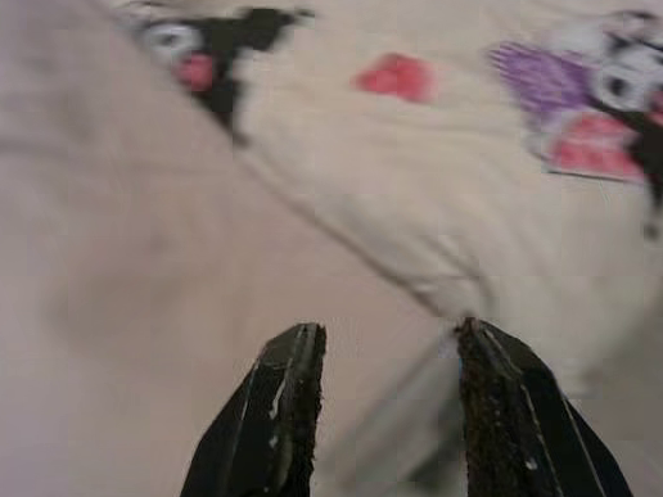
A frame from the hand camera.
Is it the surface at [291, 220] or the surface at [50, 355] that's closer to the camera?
The surface at [50, 355].
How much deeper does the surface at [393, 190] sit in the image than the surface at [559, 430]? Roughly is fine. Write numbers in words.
Thirty-seven centimetres.
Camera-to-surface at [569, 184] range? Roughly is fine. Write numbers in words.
Forty-four centimetres.
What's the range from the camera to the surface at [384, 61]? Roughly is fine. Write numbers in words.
Fifty-three centimetres.
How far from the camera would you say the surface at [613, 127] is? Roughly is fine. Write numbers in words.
Forty-seven centimetres.
